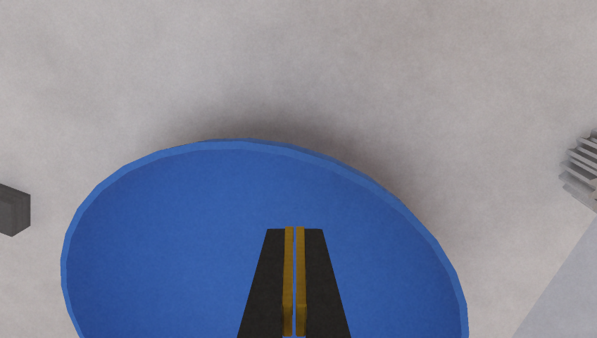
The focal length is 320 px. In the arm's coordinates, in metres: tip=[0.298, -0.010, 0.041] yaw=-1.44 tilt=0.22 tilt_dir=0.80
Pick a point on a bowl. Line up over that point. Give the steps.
Bowl: pixel (210, 233)
Spot straight below the gripper: (312, 168)
Offset right in the picture ≈ -0.064 m
Offset up in the picture ≈ -0.055 m
Picture right, in the arm's axes = (cos(yaw), sin(yaw)) = (cos(-1.44), sin(-1.44)) = (0.130, -0.991)
Picture up, in the arm's axes = (-sin(yaw), cos(yaw)) = (0.991, 0.130)
Move = offset right * picture right + offset up * picture up = -0.064 * (0.130, -0.991) + (-0.055) * (0.991, 0.130) = (-0.063, 0.056) m
New position = tip + move = (0.298, -0.010) + (-0.063, 0.056) = (0.235, 0.046) m
Distance to move = sqrt((-0.063)^2 + 0.056^2) = 0.084 m
Lined up before the move (within 0.02 m)? 0.084 >= 0.02, so no
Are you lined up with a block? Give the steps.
Block: pixel (14, 210)
Spot straight below the gripper: (312, 168)
Offset right in the picture ≈ -0.191 m
Offset up in the picture ≈ -0.046 m
Picture right, in the arm's axes = (cos(yaw), sin(yaw)) = (cos(-1.44), sin(-1.44)) = (0.130, -0.991)
Picture up, in the arm's axes = (-sin(yaw), cos(yaw)) = (0.991, 0.130)
Move = offset right * picture right + offset up * picture up = -0.191 * (0.130, -0.991) + (-0.046) * (0.991, 0.130) = (-0.070, 0.183) m
New position = tip + move = (0.298, -0.010) + (-0.070, 0.183) = (0.228, 0.173) m
Distance to move = sqrt((-0.070)^2 + 0.183^2) = 0.196 m
Lined up (within 0.02 m)? 0.196 >= 0.02, so no
